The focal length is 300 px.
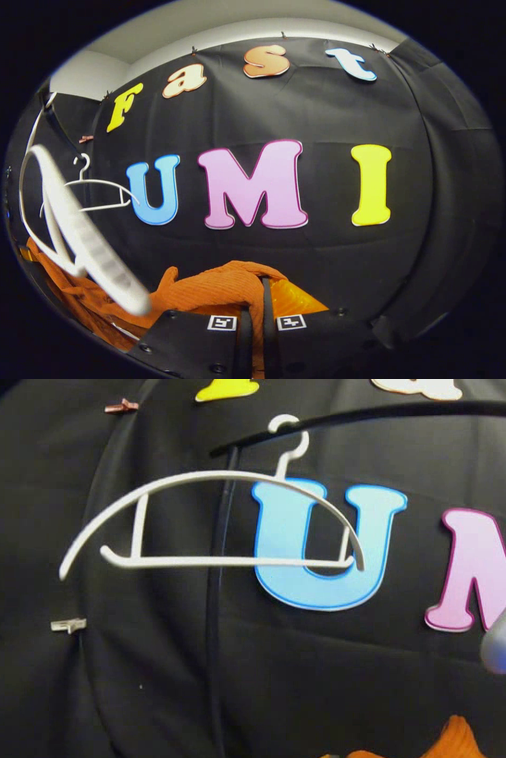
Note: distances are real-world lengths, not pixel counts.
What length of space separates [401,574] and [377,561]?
0.059 m

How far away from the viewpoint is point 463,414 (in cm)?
16.0

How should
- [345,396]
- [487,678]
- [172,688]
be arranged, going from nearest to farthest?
1. [487,678]
2. [345,396]
3. [172,688]

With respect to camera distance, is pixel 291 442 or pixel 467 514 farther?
pixel 291 442

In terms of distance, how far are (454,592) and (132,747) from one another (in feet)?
3.699

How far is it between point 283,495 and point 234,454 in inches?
9.52

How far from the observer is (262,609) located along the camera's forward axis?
63.6 centimetres

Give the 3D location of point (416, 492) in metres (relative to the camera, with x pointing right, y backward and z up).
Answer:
(0.319, -0.526, 0.194)

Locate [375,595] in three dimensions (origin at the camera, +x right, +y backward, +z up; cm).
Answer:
(24.1, -54.7, -5.9)

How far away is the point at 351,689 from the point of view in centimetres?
55.8

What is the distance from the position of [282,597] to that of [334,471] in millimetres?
324

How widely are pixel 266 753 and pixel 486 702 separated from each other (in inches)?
23.05

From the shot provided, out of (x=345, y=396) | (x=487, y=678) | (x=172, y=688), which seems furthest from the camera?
(x=172, y=688)

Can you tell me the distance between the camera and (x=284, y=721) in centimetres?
61.7

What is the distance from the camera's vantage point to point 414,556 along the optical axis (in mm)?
521

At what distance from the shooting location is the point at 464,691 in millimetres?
459

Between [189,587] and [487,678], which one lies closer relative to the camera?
[487,678]

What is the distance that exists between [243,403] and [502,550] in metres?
0.755

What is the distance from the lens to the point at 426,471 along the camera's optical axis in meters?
0.521

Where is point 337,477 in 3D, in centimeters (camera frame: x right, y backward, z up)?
(16.6, -58.8, 22.5)

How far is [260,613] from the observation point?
2.091 ft

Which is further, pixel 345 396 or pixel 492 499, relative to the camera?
pixel 345 396

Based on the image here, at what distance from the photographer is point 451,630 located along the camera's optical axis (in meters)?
0.478
